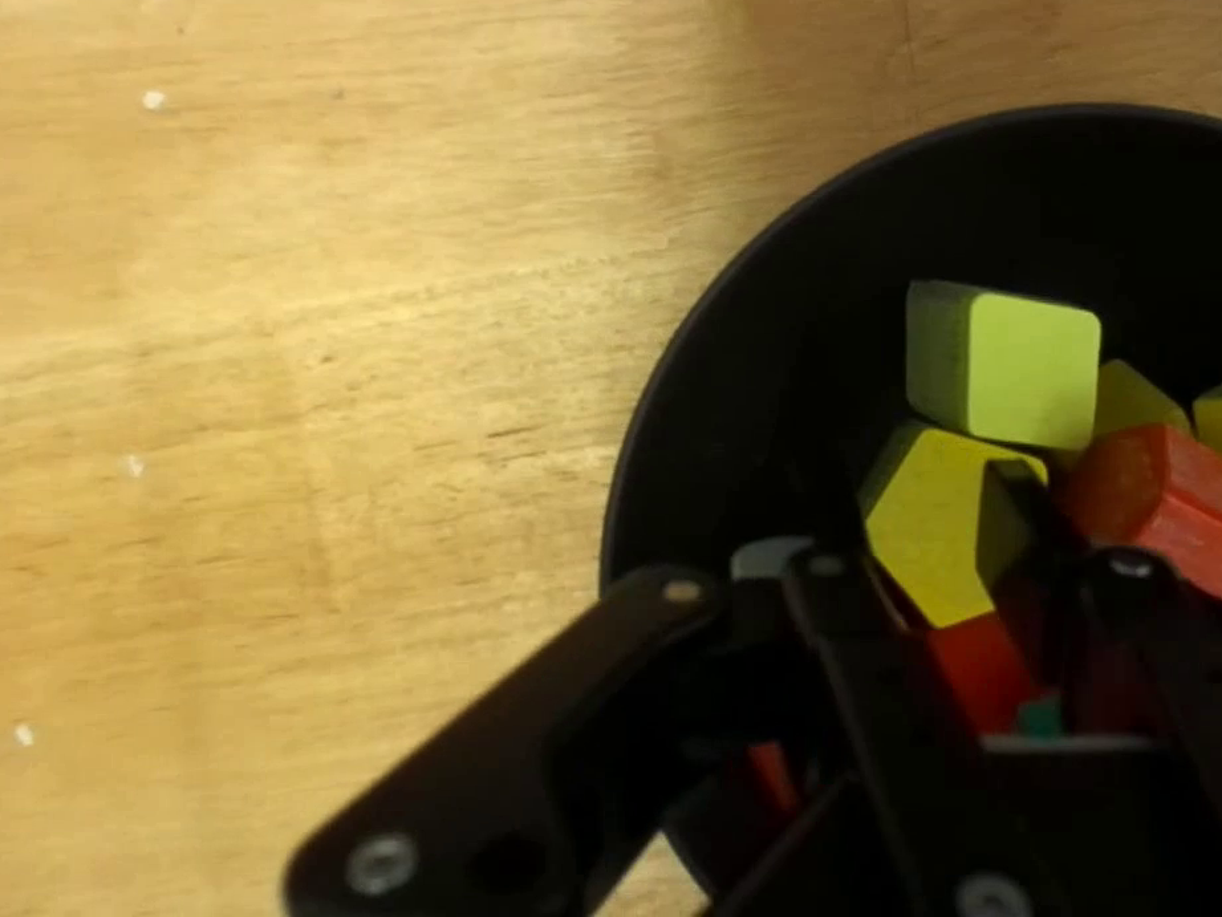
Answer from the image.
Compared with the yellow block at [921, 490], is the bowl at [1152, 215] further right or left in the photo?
Right.

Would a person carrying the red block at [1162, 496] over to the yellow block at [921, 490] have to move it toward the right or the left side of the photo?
Left.

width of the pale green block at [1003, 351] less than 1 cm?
No.

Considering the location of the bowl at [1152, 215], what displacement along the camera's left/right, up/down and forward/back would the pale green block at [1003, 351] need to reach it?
3.0 cm right / 2.7 cm up / 0.5 cm forward.

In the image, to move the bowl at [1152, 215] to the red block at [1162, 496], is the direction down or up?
Down.

